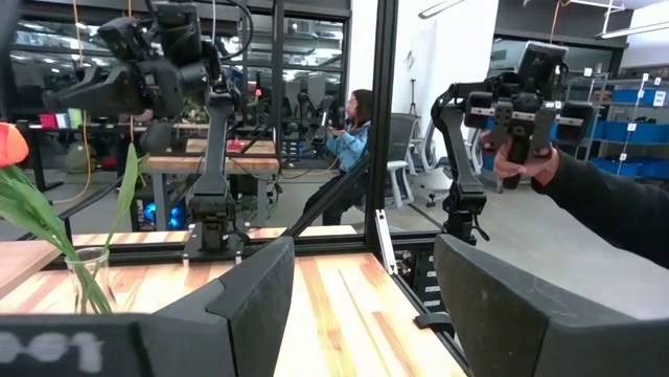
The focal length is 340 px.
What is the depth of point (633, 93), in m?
4.91
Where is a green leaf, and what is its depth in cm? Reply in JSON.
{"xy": [127, 193], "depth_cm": 42.8}
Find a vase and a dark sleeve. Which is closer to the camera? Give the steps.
Vase: at (89, 268), depth ≈ 41.4 cm
Dark sleeve: at (619, 205), depth ≈ 51.1 cm
Comparison: 41.4 < 51.1
Closer: vase
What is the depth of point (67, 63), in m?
3.84
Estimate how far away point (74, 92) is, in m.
0.39
